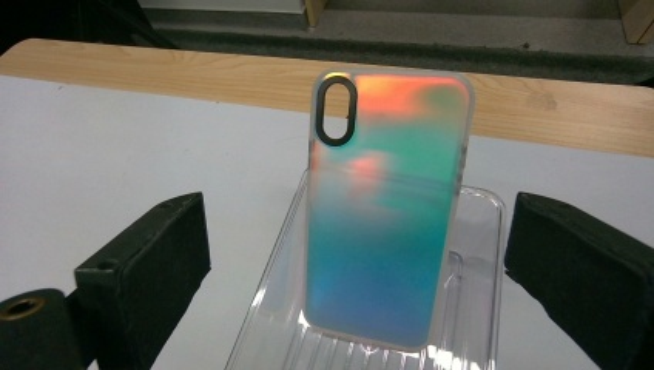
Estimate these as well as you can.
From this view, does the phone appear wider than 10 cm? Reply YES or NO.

NO

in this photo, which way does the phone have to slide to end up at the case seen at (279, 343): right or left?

Left

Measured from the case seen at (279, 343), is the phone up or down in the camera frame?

Up

